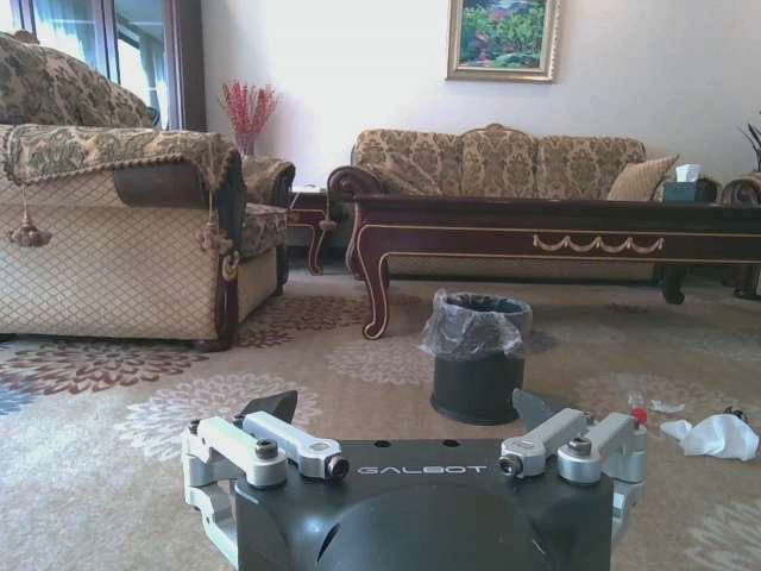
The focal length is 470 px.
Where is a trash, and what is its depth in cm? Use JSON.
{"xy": [722, 434], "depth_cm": 93.9}
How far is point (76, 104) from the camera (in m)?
1.605
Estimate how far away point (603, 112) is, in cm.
346.6
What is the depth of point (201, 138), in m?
1.230
